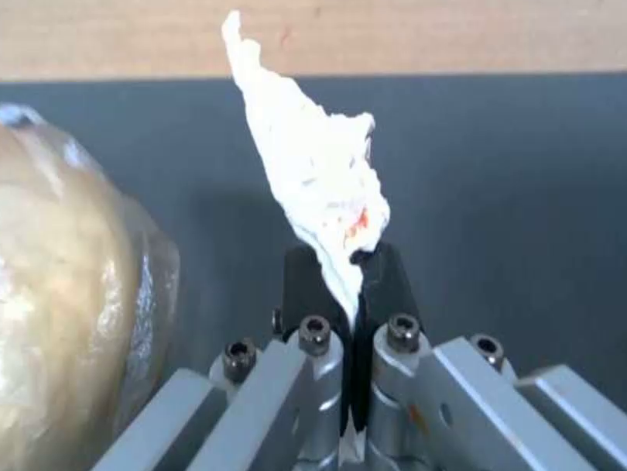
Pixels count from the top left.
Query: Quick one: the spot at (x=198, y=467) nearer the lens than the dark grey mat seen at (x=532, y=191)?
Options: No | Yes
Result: Yes
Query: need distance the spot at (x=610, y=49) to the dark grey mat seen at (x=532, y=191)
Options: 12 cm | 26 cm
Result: 12 cm
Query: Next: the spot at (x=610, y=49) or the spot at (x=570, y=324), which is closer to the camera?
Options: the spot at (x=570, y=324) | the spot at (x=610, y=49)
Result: the spot at (x=570, y=324)
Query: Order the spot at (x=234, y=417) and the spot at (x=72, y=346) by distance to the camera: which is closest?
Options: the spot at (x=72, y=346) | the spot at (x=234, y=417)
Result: the spot at (x=234, y=417)
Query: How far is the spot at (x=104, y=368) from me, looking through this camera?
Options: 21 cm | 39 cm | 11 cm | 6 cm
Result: 11 cm
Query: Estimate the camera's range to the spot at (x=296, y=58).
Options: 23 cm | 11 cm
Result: 23 cm
